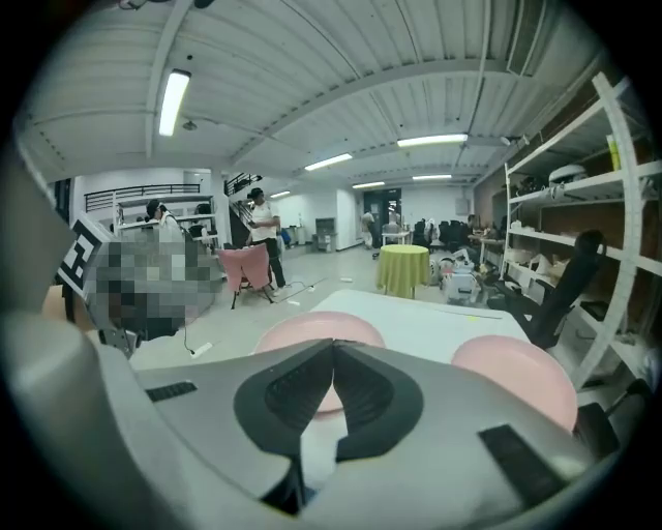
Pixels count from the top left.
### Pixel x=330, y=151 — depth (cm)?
345.6 centimetres or so.

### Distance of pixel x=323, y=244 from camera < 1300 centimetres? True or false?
true

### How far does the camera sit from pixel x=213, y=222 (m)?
Roughly 3.053 metres.

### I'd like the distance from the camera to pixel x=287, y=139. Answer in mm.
Pixel x=287, y=139 sits about 2671 millimetres away.

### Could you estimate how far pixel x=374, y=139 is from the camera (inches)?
112.2 inches or so.

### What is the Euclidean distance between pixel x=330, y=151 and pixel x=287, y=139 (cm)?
Around 121.0 centimetres.

